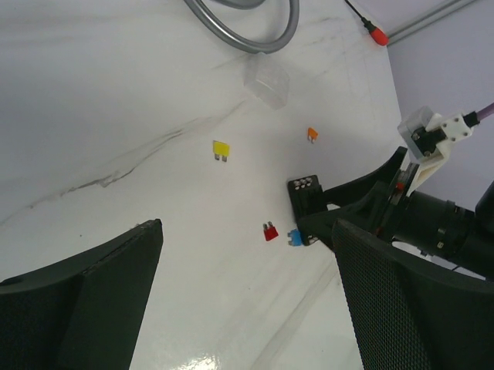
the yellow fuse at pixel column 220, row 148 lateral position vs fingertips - left: 0.02 metres
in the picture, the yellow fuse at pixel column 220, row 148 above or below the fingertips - above
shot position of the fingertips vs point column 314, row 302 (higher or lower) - higher
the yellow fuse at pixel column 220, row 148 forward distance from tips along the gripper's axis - 0.16 metres
